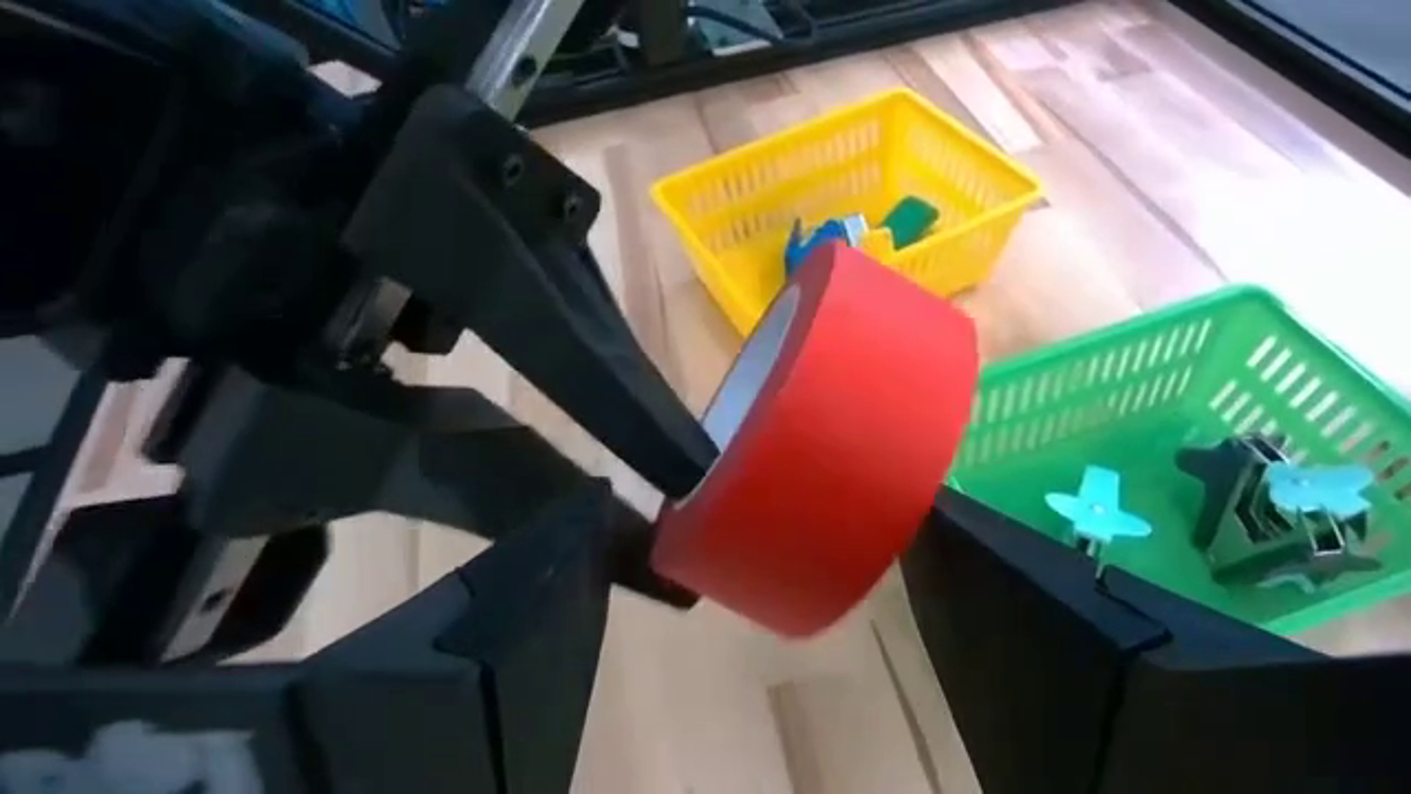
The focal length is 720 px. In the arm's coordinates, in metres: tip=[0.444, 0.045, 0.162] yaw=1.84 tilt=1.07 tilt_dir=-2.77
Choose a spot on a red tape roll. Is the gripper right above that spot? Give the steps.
Red tape roll: pixel (834, 420)
Where the gripper would land: (771, 517)
Offset right in the image: about 0.010 m
Offset up in the image: about 0.000 m
Image right, in the arm's axes = (cos(yaw), sin(yaw)) = (cos(1.84), sin(1.84)) = (-0.266, 0.964)
Image up, in the arm's axes = (-sin(yaw), cos(yaw)) = (-0.964, -0.266)
Move = offset right * image right + offset up * image up = 0.010 * (-0.266, 0.964) + 0.000 * (-0.964, -0.266) = (-0.003, 0.010) m
Target = tip + move = (0.444, 0.045) + (-0.003, 0.010) = (0.441, 0.055) m
Length of the move = sqrt((-0.003)^2 + 0.010^2) = 0.010 m
Lined up (within 0.02 m)? 0.010 < 0.02, so yes
